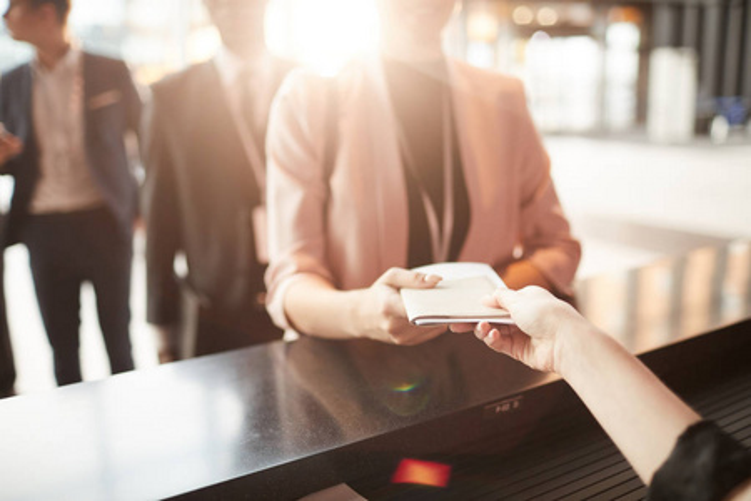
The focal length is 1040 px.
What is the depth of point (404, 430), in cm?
157.5
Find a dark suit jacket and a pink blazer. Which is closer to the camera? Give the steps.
Dark suit jacket: pixel (199, 197), depth ≈ 248.2 cm
Pink blazer: pixel (379, 186), depth ≈ 188.3 cm
Compare the depths: 188.3 < 248.2
Closer: pink blazer
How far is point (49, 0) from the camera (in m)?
2.671
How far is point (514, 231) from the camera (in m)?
1.998
